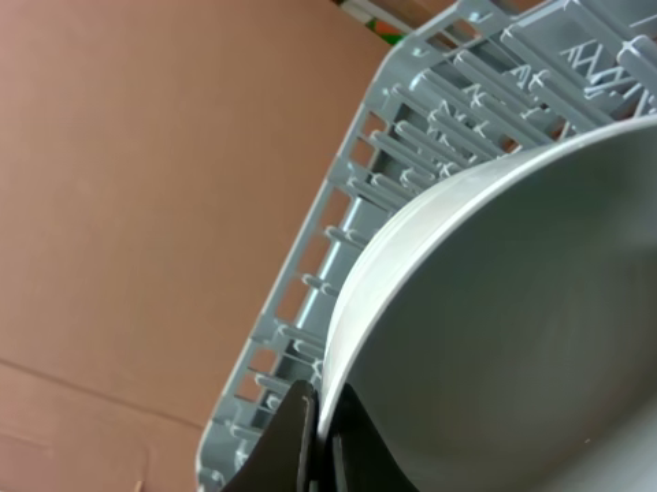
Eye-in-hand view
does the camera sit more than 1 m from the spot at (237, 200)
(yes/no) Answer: No.
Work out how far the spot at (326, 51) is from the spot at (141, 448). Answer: Close to 0.633 m.
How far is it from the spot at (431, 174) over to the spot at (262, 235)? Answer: About 0.285 m apart.
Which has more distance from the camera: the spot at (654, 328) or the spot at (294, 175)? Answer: The spot at (294, 175) is farther.
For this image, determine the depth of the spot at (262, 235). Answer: Close to 0.649 m.
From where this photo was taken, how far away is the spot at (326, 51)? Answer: I'd say 0.679 m.
